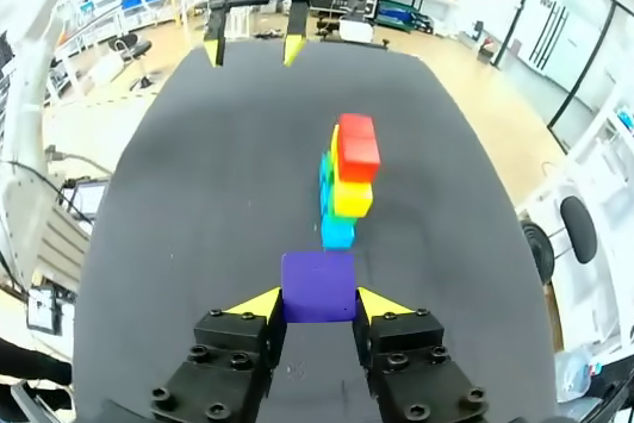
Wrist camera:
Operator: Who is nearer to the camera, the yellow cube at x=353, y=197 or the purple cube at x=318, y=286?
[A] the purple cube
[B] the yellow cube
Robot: [A]
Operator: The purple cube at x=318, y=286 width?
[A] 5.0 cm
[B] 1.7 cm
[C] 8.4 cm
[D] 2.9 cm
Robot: [D]
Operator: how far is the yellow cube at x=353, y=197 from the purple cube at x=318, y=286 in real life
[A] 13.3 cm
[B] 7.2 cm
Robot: [A]
